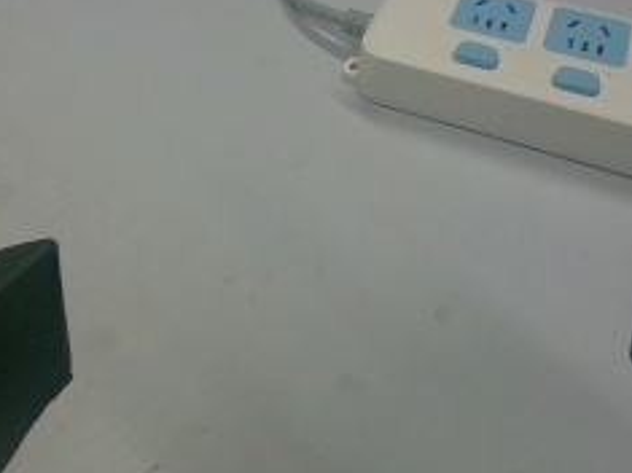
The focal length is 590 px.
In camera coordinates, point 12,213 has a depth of 9.4 inches.
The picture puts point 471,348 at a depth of 8.2 inches.
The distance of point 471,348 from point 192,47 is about 8.0 inches.
